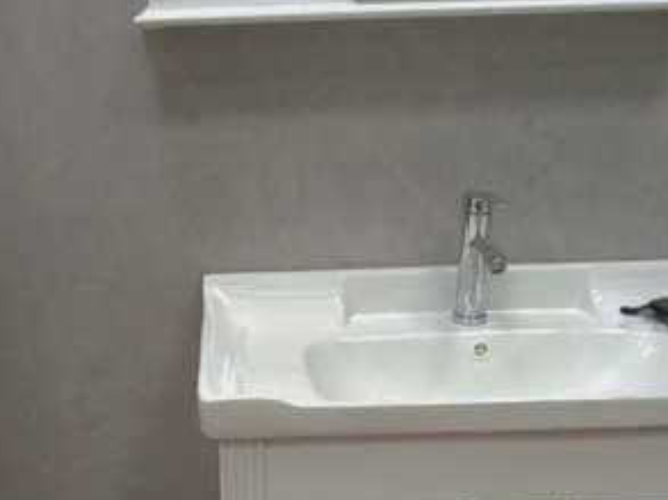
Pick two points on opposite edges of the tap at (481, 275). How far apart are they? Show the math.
Physical span ≈ 19.0 cm
Opposite edges: (477, 324), (488, 194)
Span in pixels = √((488 - 477)² + (324 - 194)²) = 130 px
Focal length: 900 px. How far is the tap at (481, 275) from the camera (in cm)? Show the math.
Depth = focal length · physical span / span in pixels = 900 · 19.0 / 130 = 131.5 cm
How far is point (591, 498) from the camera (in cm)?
97.7
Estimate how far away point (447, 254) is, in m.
1.372
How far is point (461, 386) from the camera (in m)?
1.280
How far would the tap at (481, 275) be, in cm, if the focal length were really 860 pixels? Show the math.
Depth = focal length · physical span / span in pixels = 860 · 19.0 / 130 = 125.7 cm
